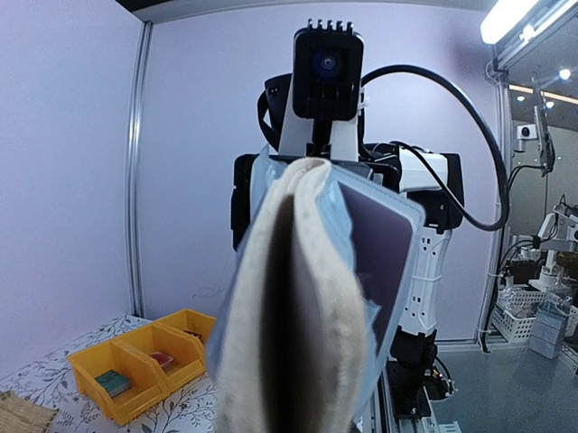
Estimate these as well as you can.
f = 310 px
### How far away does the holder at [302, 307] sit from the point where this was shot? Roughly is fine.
0.06 metres.

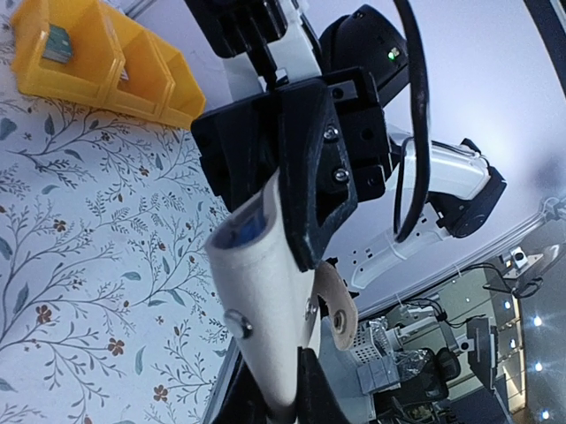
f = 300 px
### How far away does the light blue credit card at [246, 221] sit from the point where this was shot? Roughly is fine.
0.06 metres.

